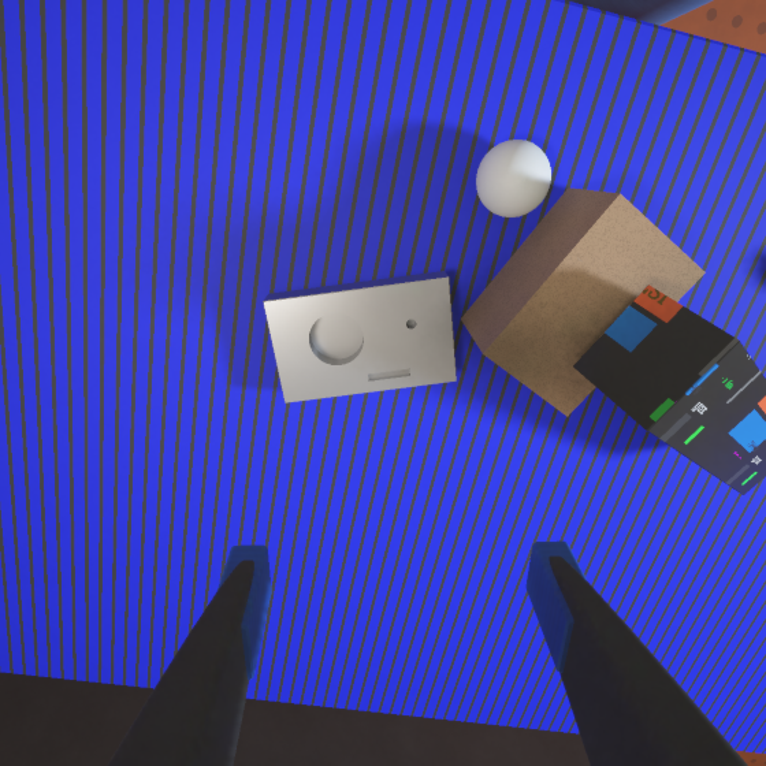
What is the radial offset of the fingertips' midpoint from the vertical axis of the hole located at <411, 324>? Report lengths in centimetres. 2.2
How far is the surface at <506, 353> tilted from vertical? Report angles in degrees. 90
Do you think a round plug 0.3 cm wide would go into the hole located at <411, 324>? yes
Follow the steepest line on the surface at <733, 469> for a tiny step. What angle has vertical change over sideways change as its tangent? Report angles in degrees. 28
